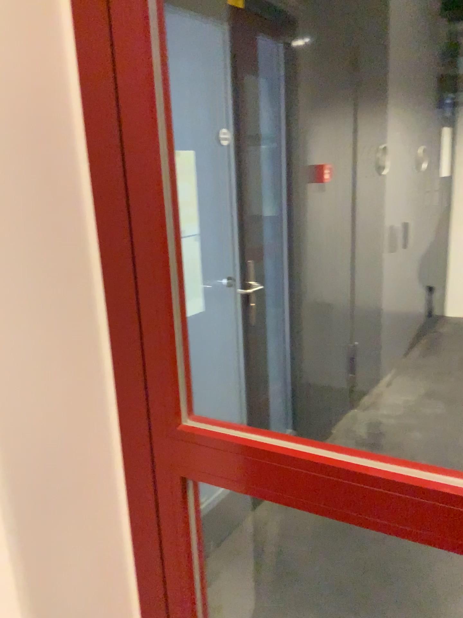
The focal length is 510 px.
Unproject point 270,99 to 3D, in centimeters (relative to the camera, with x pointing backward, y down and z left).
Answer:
(-220, -87, -17)

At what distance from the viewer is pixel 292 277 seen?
105 inches

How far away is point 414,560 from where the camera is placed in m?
2.01

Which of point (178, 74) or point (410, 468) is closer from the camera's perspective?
point (410, 468)

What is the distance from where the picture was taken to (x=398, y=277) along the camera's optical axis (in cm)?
362

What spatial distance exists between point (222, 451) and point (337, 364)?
208cm

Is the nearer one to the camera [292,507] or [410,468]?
[410,468]

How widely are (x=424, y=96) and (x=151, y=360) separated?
3.47 metres

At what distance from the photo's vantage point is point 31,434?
2.53 feet

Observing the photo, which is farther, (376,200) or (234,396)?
(376,200)

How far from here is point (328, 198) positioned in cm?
261

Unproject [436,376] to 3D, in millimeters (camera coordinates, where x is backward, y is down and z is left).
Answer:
(-3752, 545, -1510)

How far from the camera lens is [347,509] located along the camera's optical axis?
74 centimetres

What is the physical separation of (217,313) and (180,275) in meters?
0.58

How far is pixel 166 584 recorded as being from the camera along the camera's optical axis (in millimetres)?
985

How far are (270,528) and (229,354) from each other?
2.26 feet

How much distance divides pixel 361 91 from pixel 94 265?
2.66 m

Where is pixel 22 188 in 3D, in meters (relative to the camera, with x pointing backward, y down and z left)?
(-0.73, -0.16, 0.30)

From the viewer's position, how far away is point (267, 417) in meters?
2.55

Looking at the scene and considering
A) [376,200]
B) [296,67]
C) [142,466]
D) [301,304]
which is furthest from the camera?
[376,200]

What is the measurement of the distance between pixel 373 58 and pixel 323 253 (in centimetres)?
128

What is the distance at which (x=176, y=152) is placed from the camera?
1.19m

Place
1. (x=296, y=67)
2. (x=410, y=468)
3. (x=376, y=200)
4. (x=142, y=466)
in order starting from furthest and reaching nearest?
(x=376, y=200), (x=296, y=67), (x=142, y=466), (x=410, y=468)
